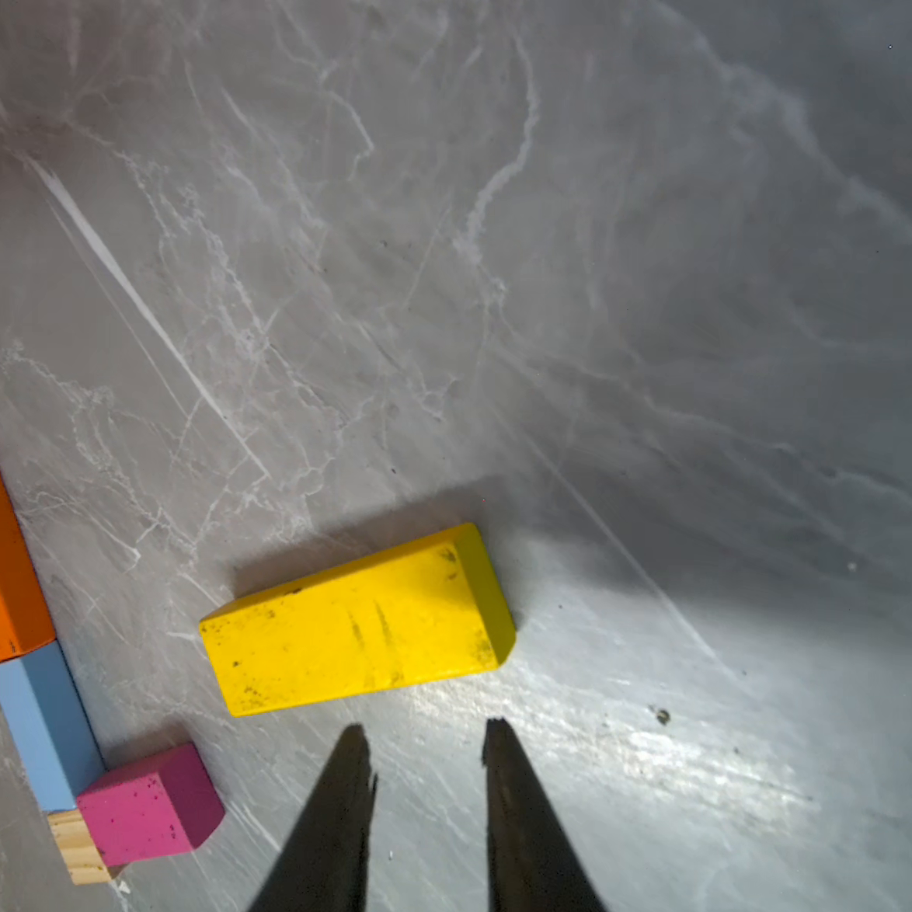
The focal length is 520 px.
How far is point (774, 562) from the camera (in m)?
0.10
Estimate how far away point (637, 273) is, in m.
0.10
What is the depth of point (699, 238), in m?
0.10
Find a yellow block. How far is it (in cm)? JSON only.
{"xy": [395, 619], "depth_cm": 12.5}
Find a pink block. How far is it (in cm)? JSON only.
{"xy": [152, 807], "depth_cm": 18.2}
